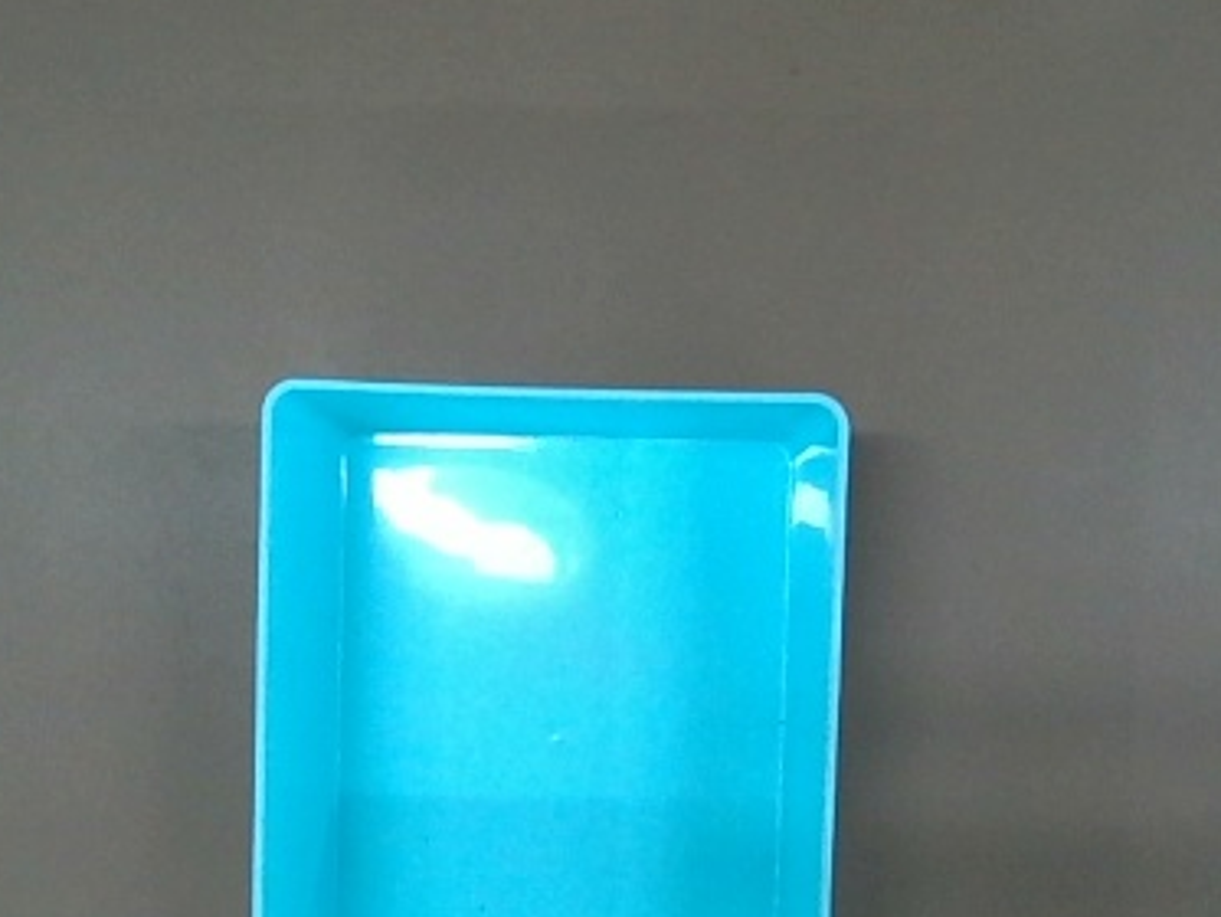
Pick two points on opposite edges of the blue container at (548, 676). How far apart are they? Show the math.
Real size ~ 24.7 cm
Opposite edges: (257, 759), (833, 776)
Size in the image = sqrt((833 - 257)**2 + (776 - 759)**2) = 576 px
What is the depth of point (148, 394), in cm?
62.2
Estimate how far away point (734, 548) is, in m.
0.625
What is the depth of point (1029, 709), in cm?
62.8
